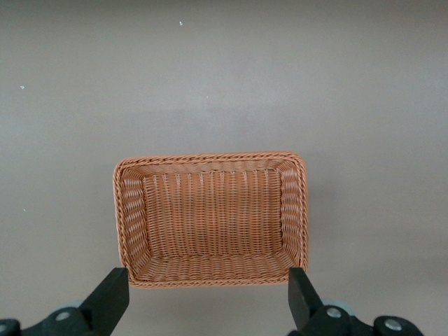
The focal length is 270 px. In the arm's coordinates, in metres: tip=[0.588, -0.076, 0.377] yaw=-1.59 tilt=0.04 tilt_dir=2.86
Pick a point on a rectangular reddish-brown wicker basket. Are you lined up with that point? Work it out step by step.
Rectangular reddish-brown wicker basket: at (206, 220)
Going straight down, the gripper lands at: (223, 178)
Gap right in the image ≈ -0.036 m
Gap up in the image ≈ -0.084 m
Image right, in the arm's axes = (cos(yaw), sin(yaw)) = (cos(-1.59), sin(-1.59)) = (-0.019, -1.000)
Image up, in the arm's axes = (-sin(yaw), cos(yaw)) = (1.000, -0.019)
Move = gap right × image right + gap up × image up = -0.036 × (-0.019, -1.000) + (-0.084) × (1.000, -0.019) = (-0.083, 0.038) m
Target = tip + move = (0.588, -0.076) + (-0.083, 0.038) = (0.505, -0.038) m
Length of the move = √((-0.083)² + 0.038²) = 0.091 m
Lined up (within 0.02 m)? 0.091 ≥ 0.02, so no
